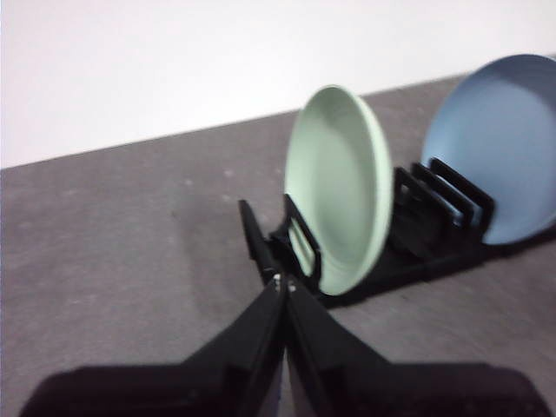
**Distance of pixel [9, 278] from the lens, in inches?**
18.7 in

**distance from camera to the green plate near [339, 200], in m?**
0.406 m

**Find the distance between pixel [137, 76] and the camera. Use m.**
0.711 m

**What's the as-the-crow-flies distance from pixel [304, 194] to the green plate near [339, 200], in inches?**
2.6 in

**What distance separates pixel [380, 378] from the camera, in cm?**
5.5 cm

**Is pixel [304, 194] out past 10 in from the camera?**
Yes

